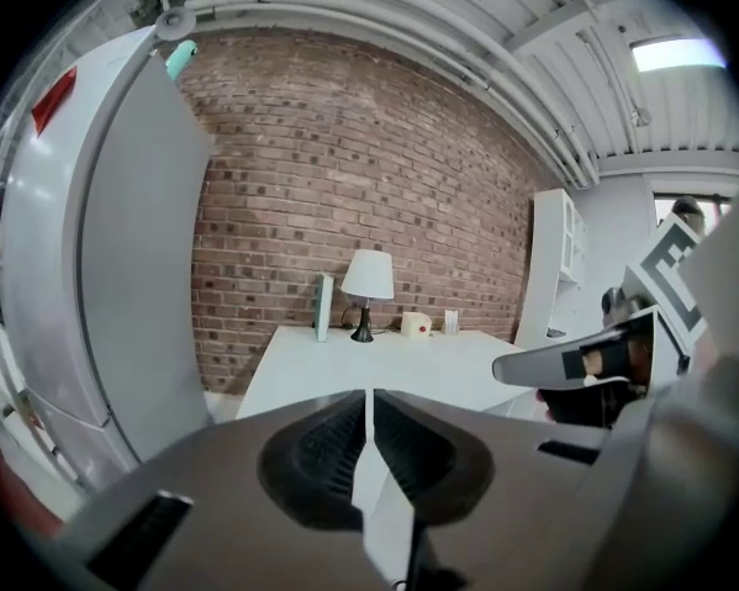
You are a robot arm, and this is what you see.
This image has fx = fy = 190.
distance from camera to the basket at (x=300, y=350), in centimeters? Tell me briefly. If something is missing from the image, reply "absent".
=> absent
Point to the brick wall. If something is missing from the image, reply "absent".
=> (x=344, y=146)
